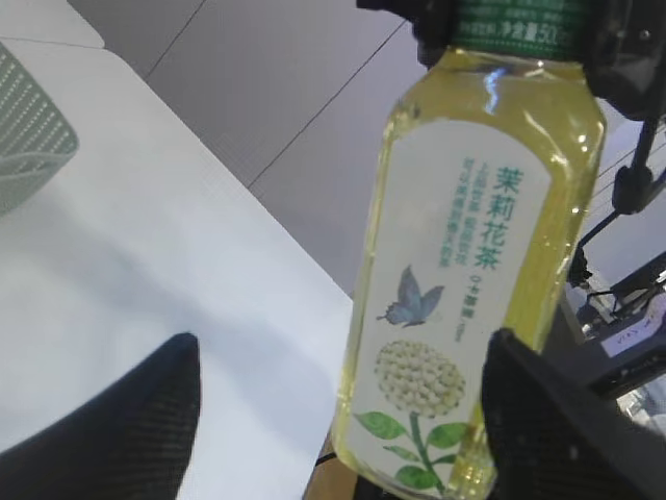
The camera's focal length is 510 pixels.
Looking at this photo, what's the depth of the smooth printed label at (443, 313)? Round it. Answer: Its depth is about 14 centimetres.
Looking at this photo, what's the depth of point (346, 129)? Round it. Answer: Its depth is about 103 centimetres.
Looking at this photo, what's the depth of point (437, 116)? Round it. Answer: Its depth is about 13 centimetres.
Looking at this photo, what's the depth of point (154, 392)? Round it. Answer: Its depth is about 9 centimetres.
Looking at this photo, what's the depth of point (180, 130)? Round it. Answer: Its depth is about 79 centimetres.
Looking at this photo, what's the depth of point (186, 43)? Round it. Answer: Its depth is about 105 centimetres.
